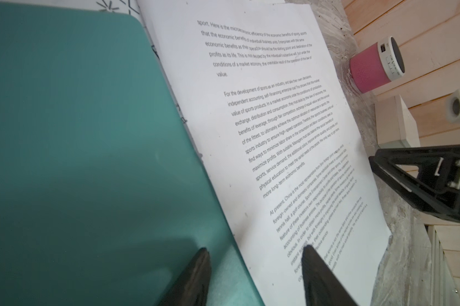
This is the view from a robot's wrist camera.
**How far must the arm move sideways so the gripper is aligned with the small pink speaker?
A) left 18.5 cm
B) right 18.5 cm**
B

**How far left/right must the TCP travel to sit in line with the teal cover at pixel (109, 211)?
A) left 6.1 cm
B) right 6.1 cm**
A

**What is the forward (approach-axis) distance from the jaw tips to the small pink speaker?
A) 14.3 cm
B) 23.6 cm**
B

